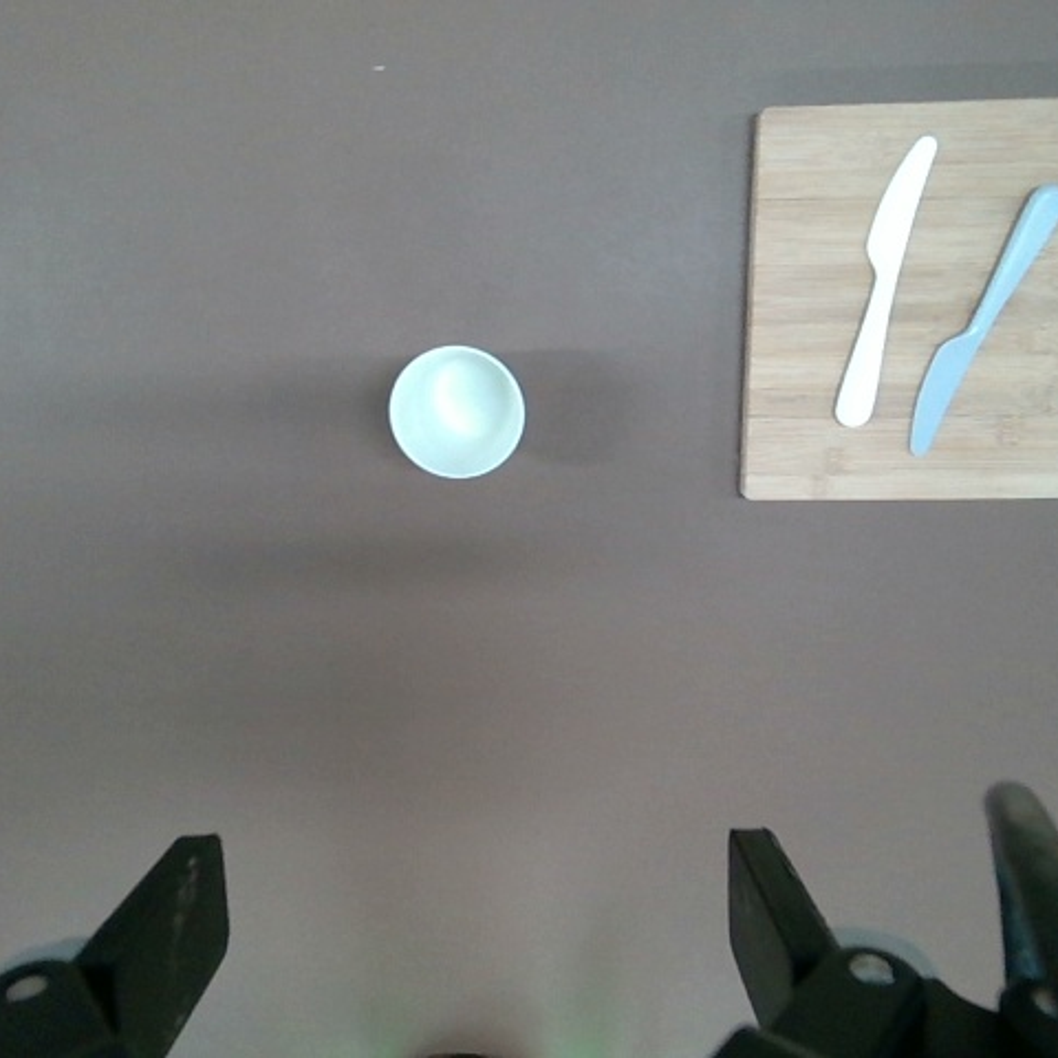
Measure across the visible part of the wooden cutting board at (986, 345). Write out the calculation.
Physical size ≈ 23.8 cm
Opposite edges: (985, 101), (987, 496)
Size in the image = √((987 − 985)² + (496 − 101)²) = 395 px
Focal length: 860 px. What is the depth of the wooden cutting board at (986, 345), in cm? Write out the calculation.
Distance = focal length × physical size / size in the image = 860 × 23.8 / 395 = 51.8 cm
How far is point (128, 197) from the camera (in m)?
0.540
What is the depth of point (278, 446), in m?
0.578
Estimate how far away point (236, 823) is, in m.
0.654
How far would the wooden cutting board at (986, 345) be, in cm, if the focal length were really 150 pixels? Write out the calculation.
Distance = focal length × physical size / size in the image = 150 × 23.8 / 395 = 9.0 cm
